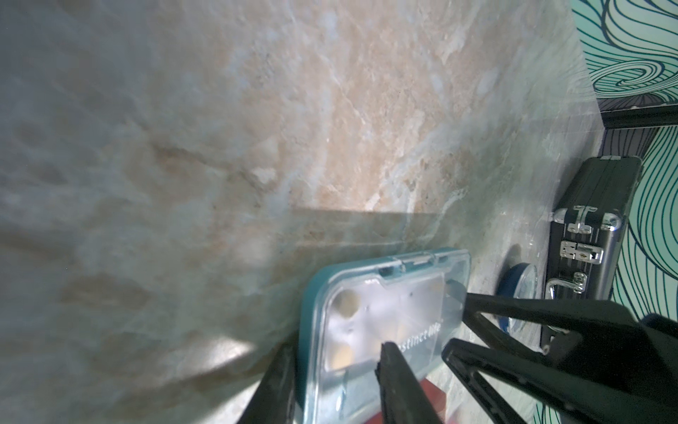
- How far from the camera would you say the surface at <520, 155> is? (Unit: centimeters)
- About 21.6 centimeters
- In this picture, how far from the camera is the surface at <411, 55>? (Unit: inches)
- About 4.3 inches
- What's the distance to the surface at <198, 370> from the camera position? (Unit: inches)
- About 3.0 inches
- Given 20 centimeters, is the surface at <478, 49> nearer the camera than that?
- Yes
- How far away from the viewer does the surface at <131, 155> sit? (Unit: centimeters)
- About 6.0 centimeters
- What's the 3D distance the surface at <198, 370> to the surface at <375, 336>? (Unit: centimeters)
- About 6.9 centimeters
